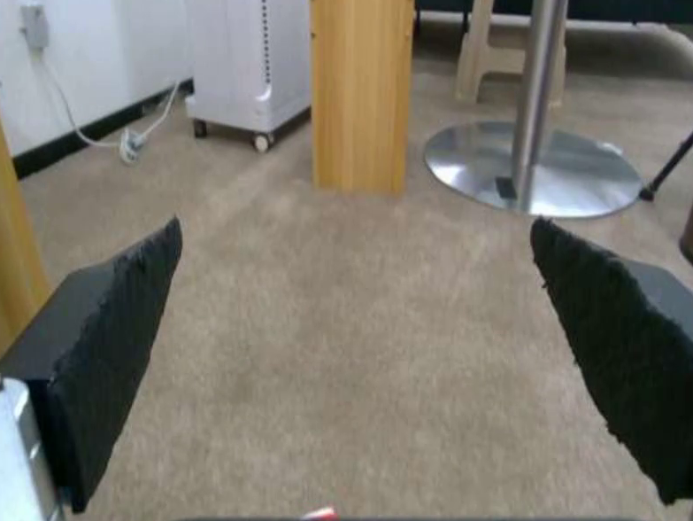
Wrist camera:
How far is the point at (x=526, y=1) from where the picture was taken, in cm? Reply in plain English.
=> The z-distance from the camera to the point at (x=526, y=1) is 170.7 centimetres.
Does the camera see the point at (x=381, y=106) from a shorter distance than the point at (x=443, y=414)?
=> nope
How much further from the lens than the point at (x=644, y=388) is the point at (x=150, y=65), in cm? Reply in plain English.
=> From the camera, the point at (x=150, y=65) is more distant than the point at (x=644, y=388) by 145.3 centimetres.
I want to know how far the point at (x=316, y=166) is from the camera. In cm, please. Reply in plain English.
=> The point at (x=316, y=166) is at a depth of 109.9 centimetres.
From where this photo was taken, how far away is the point at (x=551, y=146), in cm? Reply in plain English.
=> The camera depth at the point at (x=551, y=146) is 128.7 centimetres.
What's the 3D distance the point at (x=150, y=65) to the point at (x=316, y=166), in cm? Reply in plain English.
=> Taking depth into account, the point at (x=150, y=65) and the point at (x=316, y=166) are 87.5 centimetres apart.
Please give distance of the point at (x=381, y=106) from the point at (x=644, y=388). In cm, please. Reply in plain English.
=> The direct distance between the point at (x=381, y=106) and the point at (x=644, y=388) works out to 96.5 centimetres.
